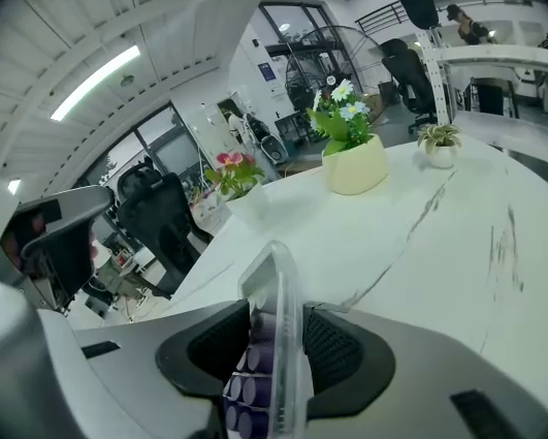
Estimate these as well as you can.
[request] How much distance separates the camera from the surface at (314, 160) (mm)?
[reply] ~2374 millimetres
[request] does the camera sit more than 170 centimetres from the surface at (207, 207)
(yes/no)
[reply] yes
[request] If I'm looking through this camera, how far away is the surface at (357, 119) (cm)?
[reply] ~18.7 centimetres
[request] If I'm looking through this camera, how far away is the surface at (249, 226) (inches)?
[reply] ~13.9 inches
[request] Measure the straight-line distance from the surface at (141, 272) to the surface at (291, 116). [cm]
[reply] ~477.2 centimetres
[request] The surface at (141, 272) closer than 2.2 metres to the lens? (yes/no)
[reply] no
